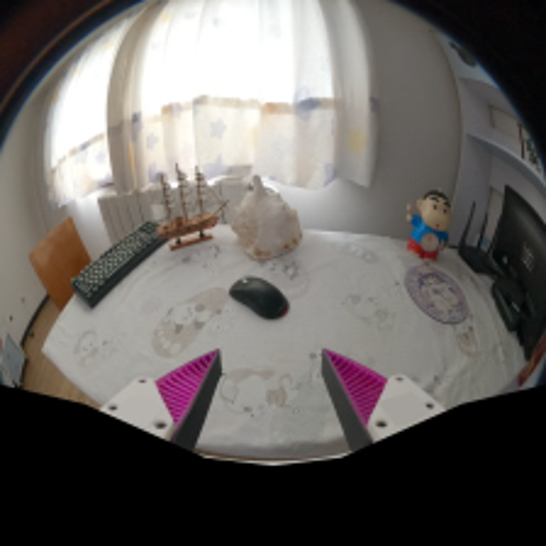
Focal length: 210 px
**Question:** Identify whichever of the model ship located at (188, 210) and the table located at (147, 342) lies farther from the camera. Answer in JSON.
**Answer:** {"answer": "model ship"}

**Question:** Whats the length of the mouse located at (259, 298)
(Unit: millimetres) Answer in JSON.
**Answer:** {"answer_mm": 124}

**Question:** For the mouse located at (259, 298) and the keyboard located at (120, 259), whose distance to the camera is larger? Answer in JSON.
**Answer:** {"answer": "keyboard"}

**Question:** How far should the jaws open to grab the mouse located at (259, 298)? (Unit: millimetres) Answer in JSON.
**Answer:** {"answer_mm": 66}

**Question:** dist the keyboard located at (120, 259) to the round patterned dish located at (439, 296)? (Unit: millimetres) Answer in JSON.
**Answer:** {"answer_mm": 853}

